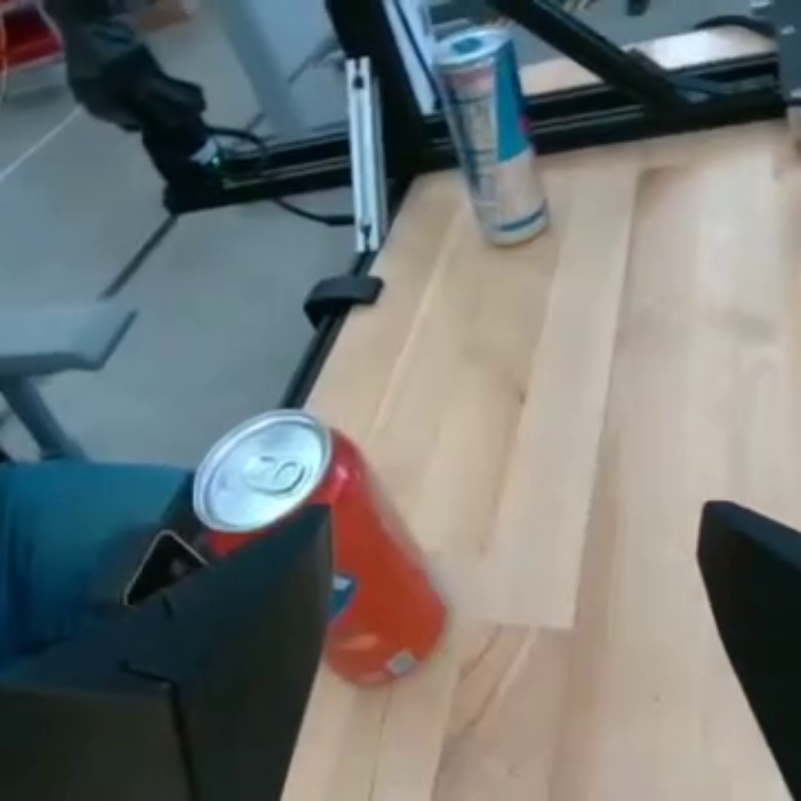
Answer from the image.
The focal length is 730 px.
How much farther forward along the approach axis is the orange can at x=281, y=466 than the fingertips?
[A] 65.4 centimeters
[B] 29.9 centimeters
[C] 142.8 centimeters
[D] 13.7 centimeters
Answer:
D
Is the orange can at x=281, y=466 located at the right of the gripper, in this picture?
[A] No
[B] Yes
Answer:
A
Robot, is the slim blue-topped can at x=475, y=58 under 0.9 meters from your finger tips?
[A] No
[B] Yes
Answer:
B
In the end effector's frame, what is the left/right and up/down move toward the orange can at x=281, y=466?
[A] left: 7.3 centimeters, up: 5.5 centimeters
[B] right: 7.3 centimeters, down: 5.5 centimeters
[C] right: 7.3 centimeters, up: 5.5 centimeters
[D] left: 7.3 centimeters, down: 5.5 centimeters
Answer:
D
